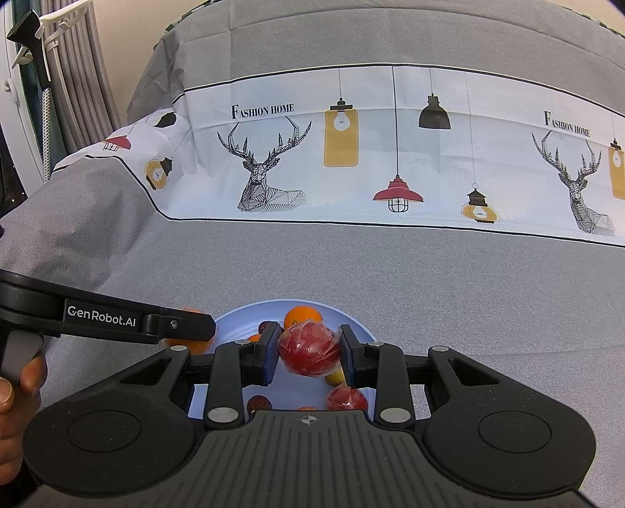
Give an estimate of the distance between the plastic-wrapped red fruit located at x=309, y=348 and the grey cloth located at x=537, y=309. Report lengths in centimetres. Digits only. Answer: 30.0
Is the plastic-wrapped red fruit located at x=309, y=348 small enough across to fit a 4.1 cm opening? Yes or no? Answer: Yes
Can you tell me which is farther away, the grey cloth located at x=537, y=309 or the plastic-wrapped red fruit located at x=309, y=348? Answer: grey cloth
